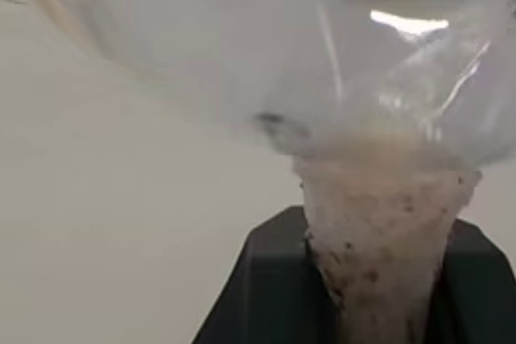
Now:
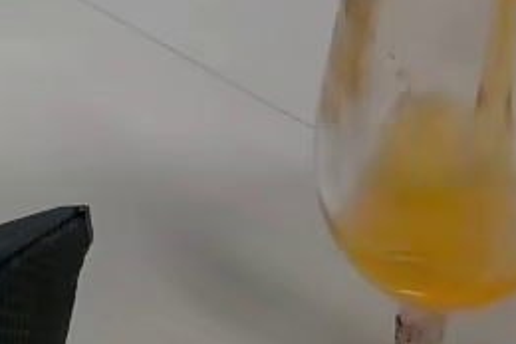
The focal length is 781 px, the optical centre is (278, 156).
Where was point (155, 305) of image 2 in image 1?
out of view
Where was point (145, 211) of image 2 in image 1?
out of view
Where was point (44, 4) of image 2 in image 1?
out of view
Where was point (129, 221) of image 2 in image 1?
out of view
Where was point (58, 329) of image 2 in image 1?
on the gripper
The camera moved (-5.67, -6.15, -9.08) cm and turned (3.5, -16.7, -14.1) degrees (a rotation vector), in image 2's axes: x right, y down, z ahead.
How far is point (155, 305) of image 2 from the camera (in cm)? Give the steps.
Same point in image 1: out of view, so can't triangulate
Estimated depth ≈ 31.1 cm
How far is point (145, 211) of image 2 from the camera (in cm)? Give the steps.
Same point in image 1: out of view, so can't triangulate
Estimated depth ≈ 36.2 cm
